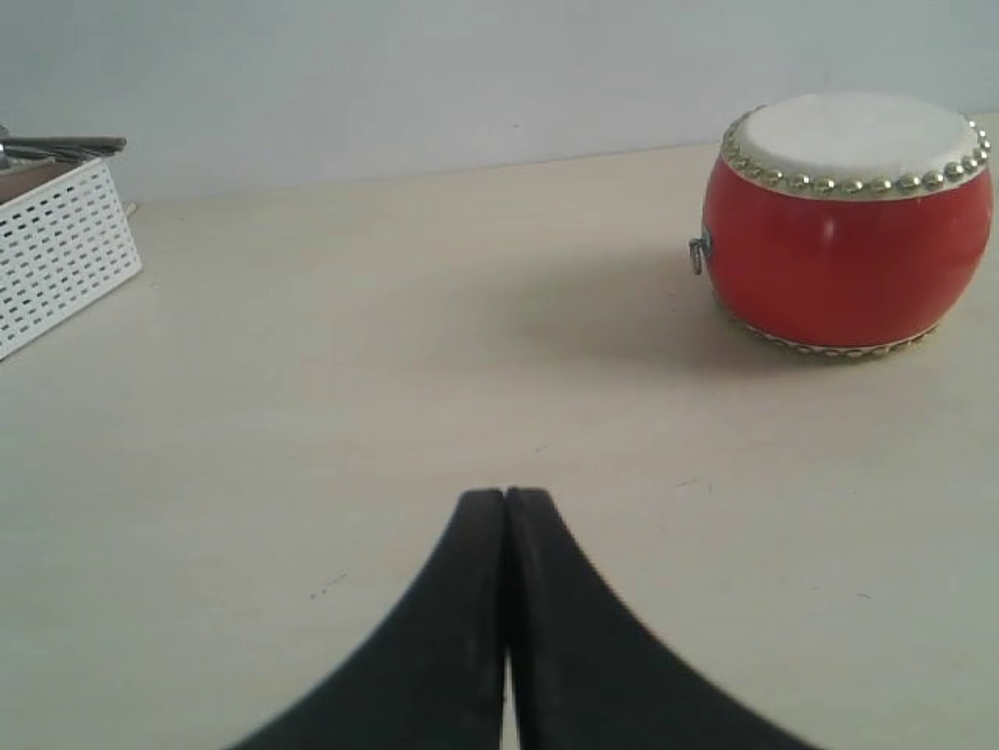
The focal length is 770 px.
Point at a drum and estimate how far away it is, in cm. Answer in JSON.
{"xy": [848, 199], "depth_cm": 34.9}
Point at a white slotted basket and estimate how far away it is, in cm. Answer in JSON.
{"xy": [67, 246], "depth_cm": 52.9}
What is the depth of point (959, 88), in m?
0.626
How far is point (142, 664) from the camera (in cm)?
30.9
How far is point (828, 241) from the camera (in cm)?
35.9
